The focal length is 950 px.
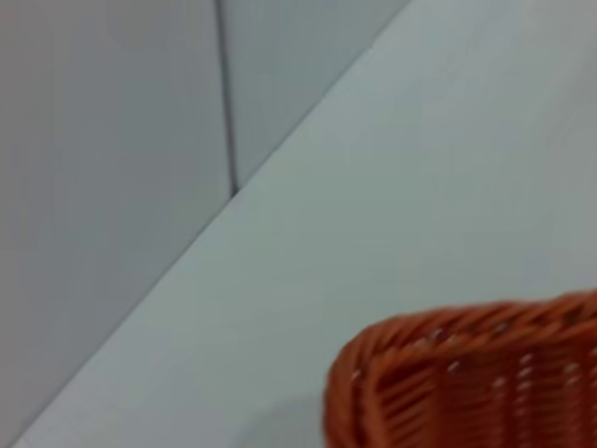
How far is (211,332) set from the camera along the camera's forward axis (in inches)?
16.76

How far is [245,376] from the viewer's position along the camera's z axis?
411 mm

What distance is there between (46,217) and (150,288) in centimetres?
10.8

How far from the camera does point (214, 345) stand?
1.382 feet

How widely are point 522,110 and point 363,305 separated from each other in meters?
0.169

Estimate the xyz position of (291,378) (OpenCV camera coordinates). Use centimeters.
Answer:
(-0.3, 6.6, 41.2)

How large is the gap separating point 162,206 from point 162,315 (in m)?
0.054

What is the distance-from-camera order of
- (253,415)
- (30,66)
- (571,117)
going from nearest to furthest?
(30,66), (253,415), (571,117)

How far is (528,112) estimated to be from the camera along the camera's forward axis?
1.775 ft

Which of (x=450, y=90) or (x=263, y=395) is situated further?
(x=450, y=90)

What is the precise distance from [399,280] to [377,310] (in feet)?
0.070

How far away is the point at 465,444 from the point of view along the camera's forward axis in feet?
1.191

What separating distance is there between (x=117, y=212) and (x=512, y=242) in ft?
0.654

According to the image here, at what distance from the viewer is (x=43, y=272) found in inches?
13.53

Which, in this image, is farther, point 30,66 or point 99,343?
point 99,343

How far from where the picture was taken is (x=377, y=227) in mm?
476

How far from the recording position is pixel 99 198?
35.7 centimetres

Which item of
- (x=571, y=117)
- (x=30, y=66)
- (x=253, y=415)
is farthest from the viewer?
(x=571, y=117)

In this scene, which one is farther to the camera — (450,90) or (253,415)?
(450,90)

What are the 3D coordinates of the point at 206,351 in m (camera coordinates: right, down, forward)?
(-0.040, 0.056, 0.419)

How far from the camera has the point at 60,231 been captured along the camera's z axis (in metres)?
0.342

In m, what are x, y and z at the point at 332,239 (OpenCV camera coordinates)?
(0.016, 0.008, 0.469)

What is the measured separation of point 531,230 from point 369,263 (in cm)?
8.2
